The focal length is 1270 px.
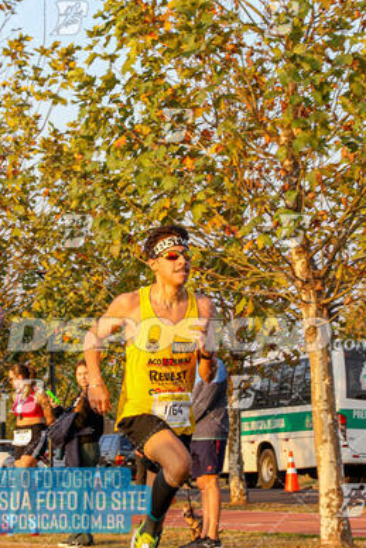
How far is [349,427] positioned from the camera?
29166 millimetres

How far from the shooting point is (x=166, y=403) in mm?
6982

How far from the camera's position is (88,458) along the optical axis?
535 inches

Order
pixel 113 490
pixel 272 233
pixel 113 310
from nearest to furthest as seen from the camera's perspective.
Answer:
pixel 113 310 < pixel 272 233 < pixel 113 490

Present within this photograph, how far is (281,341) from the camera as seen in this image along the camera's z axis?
19124mm

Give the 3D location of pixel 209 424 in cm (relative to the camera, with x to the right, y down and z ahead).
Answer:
(27, 152, 1277)

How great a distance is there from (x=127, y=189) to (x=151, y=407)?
5.60 metres

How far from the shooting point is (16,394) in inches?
597

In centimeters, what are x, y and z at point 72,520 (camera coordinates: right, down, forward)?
(-128, 287, 1475)

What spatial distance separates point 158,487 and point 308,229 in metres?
5.74

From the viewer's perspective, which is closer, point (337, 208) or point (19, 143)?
point (337, 208)

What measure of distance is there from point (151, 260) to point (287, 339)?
12080 millimetres

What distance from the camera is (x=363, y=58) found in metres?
11.4

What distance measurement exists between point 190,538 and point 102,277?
4599 millimetres

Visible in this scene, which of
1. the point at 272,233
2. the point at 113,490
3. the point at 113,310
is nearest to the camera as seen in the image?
the point at 113,310

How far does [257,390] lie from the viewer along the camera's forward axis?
32751 millimetres

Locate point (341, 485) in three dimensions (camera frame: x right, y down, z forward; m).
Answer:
(1.54, 2.06, 12.39)

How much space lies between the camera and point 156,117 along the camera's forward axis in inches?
491

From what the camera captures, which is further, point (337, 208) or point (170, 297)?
point (337, 208)

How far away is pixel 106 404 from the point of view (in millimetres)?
7022

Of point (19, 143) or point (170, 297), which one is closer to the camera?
point (170, 297)

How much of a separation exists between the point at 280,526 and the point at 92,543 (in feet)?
12.0

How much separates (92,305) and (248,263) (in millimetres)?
6302
